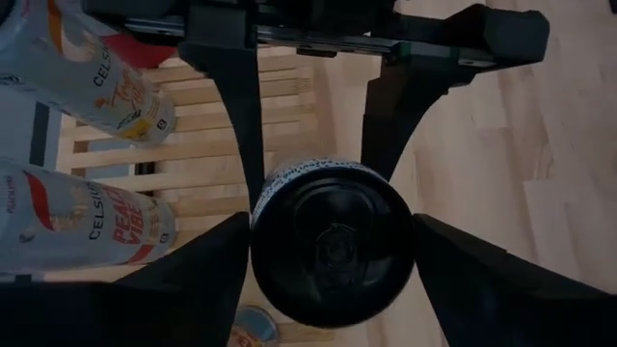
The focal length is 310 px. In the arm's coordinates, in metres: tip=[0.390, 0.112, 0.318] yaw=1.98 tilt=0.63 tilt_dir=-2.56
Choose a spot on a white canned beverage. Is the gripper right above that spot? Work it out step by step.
White canned beverage: at (61, 66)
Spot straight below the gripper: (339, 231)
Offset right in the image ≈ -0.152 m
Offset up in the image ≈ 0.094 m
Image right, in the arm's axes = (cos(yaw), sin(yaw)) = (cos(1.98), sin(1.98)) = (-0.398, 0.917)
Image up, in the arm's axes = (-sin(yaw), cos(yaw)) = (-0.917, -0.398)
Move = offset right × image right + offset up × image up = -0.152 × (-0.398, 0.917) + 0.094 × (-0.917, -0.398) = (-0.026, -0.177) m
Goal = tip + move = (0.390, 0.112) + (-0.026, -0.177) = (0.364, -0.065) m
Distance to move = √((-0.026)² + (-0.177)²) = 0.179 m
Lined up (within 0.02 m)? 0.179 ≥ 0.02, so no
